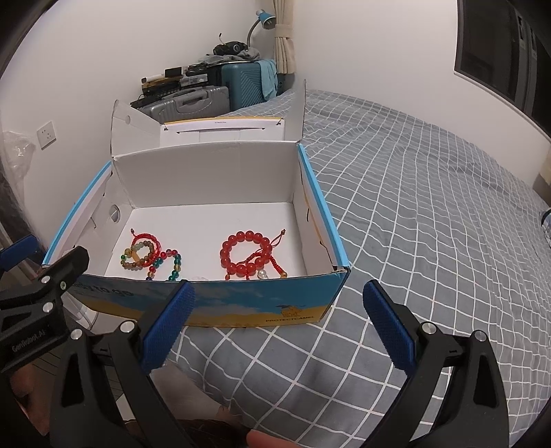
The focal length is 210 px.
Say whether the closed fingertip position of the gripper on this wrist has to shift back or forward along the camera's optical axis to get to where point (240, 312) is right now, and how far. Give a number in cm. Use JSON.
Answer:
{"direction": "forward", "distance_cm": 6.4}

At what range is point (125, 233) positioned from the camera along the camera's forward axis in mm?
315

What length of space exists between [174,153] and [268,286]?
0.890 feet

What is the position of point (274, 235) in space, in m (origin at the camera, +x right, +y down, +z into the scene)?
(-0.011, 0.017, 0.334)

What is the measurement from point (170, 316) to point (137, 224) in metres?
0.341

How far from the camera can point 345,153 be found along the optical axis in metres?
0.615

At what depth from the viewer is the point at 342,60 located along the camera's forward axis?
0.936 metres

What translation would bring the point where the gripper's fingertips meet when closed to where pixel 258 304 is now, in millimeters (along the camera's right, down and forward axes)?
(-22, 36, 53)

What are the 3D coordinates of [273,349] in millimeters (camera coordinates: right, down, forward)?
(-9, 140, 209)

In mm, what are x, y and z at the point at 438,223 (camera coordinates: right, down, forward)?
(355, -2, 385)

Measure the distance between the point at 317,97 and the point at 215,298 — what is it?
1201 millimetres

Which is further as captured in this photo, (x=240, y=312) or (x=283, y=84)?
(x=283, y=84)

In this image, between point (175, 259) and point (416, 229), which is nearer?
point (175, 259)

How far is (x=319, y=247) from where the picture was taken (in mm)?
224

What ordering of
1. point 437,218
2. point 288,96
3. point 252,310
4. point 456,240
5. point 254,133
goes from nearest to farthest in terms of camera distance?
point 252,310 → point 456,240 → point 437,218 → point 254,133 → point 288,96

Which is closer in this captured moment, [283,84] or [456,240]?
[456,240]

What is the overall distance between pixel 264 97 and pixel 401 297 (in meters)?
1.203

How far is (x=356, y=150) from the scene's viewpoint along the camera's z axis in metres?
0.642

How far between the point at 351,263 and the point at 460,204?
48.5 centimetres

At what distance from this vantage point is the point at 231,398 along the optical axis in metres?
0.174

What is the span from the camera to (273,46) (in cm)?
99.3

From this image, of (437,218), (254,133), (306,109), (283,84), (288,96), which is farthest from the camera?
(283,84)

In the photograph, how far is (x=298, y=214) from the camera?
342mm

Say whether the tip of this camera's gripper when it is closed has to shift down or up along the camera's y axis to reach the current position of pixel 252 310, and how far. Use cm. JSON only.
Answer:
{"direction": "down", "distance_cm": 4.5}

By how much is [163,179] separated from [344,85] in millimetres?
1184

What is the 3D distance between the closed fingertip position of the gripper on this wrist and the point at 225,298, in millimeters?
68

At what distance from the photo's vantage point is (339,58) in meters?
0.937
